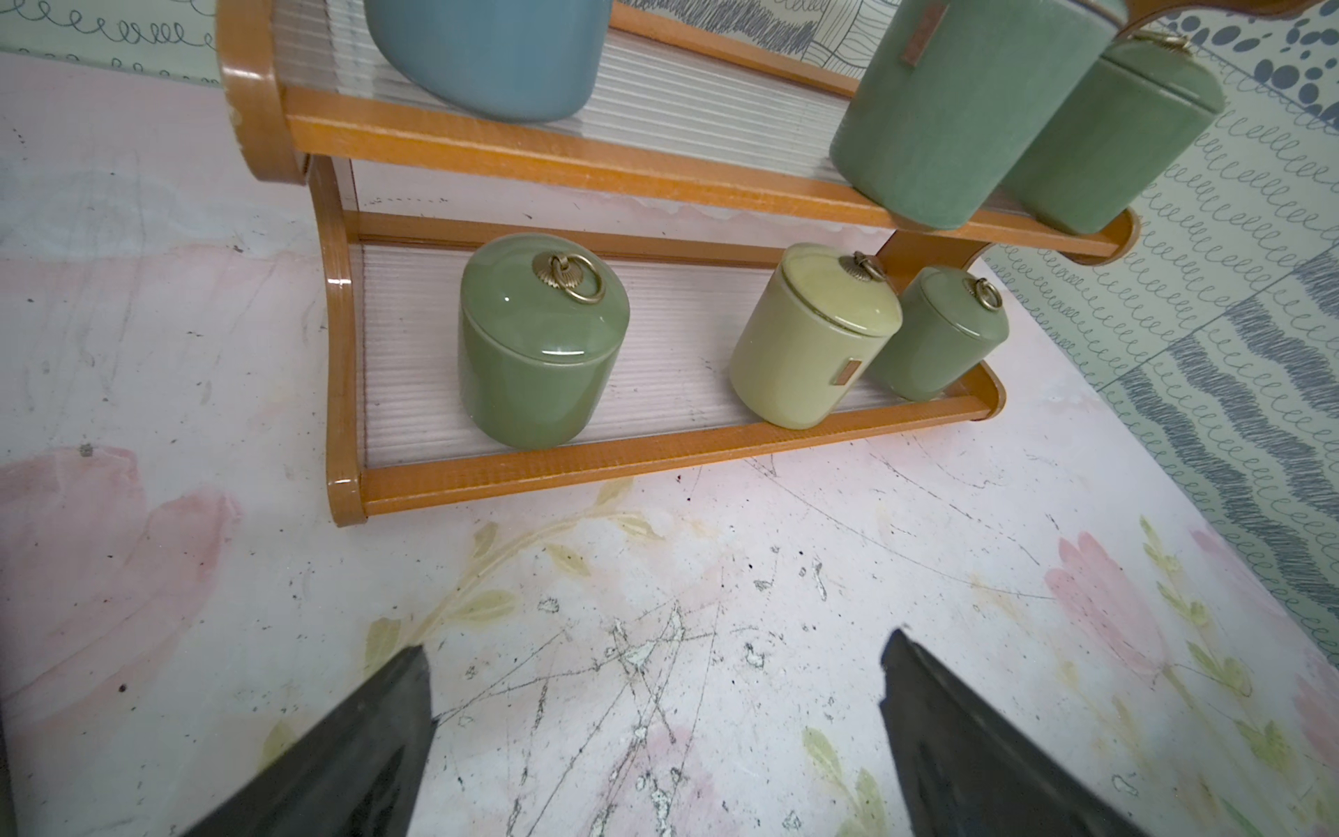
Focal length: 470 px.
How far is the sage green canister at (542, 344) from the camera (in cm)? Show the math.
Physical span ≈ 9.6 cm
Opposite edges: (539, 448), (546, 235)
Span in pixels = sqrt((546 - 539)^2 + (448 - 235)^2) = 213 px
Depth = focal length * physical span / span in pixels = 470 * 9.6 / 213 = 21.2 cm
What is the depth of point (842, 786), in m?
0.231
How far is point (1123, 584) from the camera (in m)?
0.386
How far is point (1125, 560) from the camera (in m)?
0.406
